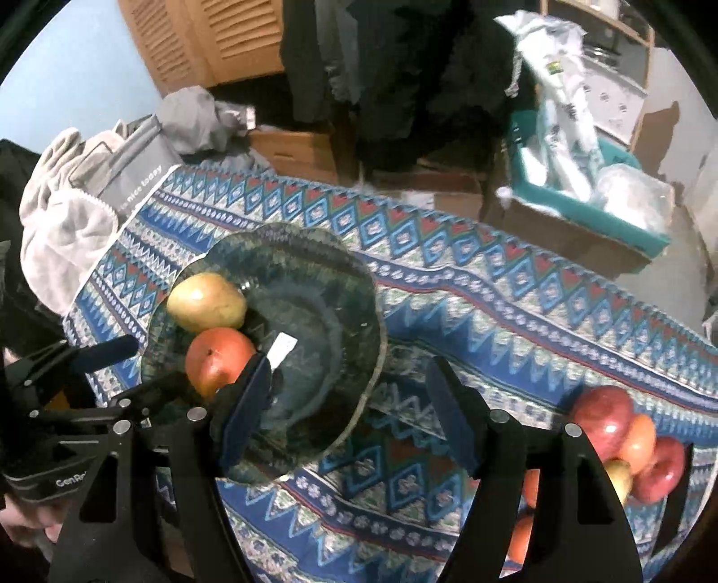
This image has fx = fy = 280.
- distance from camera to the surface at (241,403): 3 inches
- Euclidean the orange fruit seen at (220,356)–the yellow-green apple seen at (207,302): 2 inches
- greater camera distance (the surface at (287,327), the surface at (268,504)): The surface at (287,327)
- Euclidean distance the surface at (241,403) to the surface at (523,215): 18 inches
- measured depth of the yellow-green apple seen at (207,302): 9 inches
